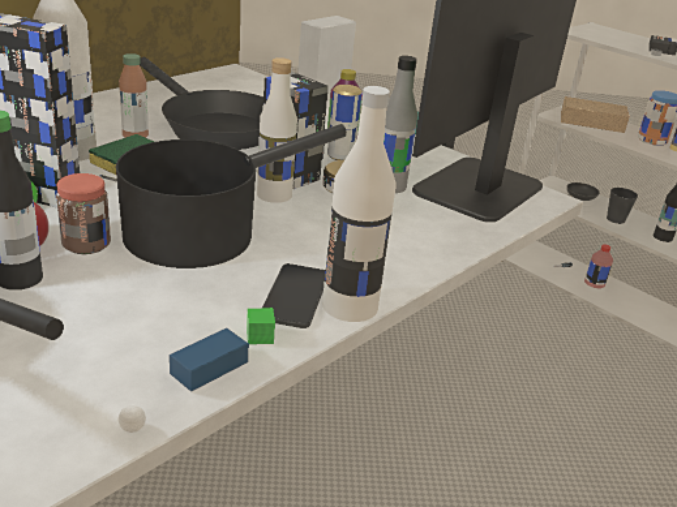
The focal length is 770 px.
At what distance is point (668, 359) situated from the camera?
2356mm

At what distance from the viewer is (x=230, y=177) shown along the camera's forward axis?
1205 mm

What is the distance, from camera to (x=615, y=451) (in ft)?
6.50

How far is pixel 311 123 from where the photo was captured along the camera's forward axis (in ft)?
4.27

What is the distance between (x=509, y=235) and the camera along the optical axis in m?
1.26

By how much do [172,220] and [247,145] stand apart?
454mm

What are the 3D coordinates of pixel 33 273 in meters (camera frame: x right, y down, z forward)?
(-0.403, 0.026, 1.004)

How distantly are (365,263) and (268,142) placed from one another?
0.36 metres

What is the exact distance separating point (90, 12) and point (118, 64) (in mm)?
131

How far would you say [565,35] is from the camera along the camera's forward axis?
1.46 m

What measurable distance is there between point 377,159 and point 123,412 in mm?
406

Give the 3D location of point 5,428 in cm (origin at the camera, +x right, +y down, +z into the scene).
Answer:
(-34.6, 18.2, 78.6)

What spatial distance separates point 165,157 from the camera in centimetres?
119.3

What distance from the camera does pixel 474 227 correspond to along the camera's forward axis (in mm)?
1277

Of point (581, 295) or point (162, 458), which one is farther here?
point (581, 295)

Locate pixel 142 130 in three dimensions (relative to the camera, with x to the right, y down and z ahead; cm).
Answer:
(-37.4, -23.4, 146.4)

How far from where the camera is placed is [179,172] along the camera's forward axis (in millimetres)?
1215

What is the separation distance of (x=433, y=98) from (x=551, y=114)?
1.53 m

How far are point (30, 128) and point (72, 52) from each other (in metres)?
0.19
